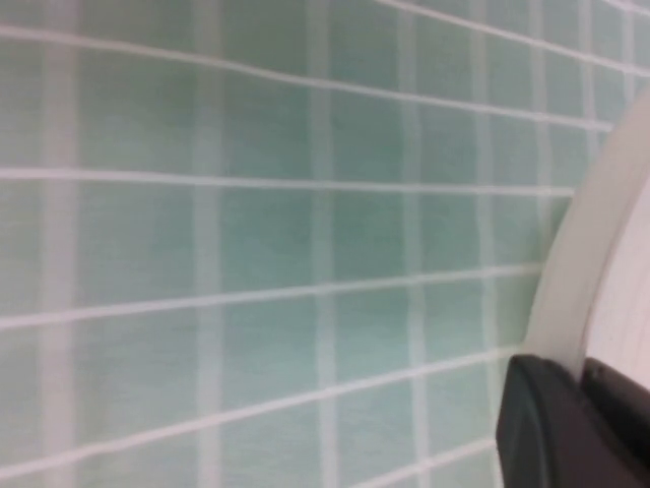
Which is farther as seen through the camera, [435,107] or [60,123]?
[435,107]

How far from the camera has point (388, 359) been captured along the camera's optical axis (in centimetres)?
30.3

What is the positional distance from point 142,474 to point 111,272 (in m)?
0.08

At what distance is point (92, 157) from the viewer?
0.24 m

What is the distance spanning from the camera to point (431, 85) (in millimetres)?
320

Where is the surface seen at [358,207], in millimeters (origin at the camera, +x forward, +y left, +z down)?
(299, -15, -20)

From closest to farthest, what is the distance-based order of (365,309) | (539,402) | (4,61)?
(539,402), (4,61), (365,309)

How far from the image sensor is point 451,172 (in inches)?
12.78

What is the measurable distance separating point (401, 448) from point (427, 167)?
141mm

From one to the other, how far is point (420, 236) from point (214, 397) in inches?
5.08

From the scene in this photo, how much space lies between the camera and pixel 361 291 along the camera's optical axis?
30.0 centimetres

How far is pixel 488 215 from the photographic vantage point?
337mm

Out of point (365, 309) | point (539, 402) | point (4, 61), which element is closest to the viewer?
point (539, 402)

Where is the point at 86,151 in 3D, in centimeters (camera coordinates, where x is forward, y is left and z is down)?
(23.9, 9.2, -3.8)

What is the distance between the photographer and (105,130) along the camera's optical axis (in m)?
0.24

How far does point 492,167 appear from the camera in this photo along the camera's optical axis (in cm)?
33.9

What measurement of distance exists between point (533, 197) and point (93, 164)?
9.35 inches

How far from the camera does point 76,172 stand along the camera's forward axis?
23.6 cm

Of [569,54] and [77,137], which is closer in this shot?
[77,137]

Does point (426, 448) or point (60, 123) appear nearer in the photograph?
point (60, 123)

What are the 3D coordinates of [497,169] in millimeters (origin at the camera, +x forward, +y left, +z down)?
(341, -93, -44)

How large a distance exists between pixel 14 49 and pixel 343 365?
18.8cm

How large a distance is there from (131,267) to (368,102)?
0.14 metres
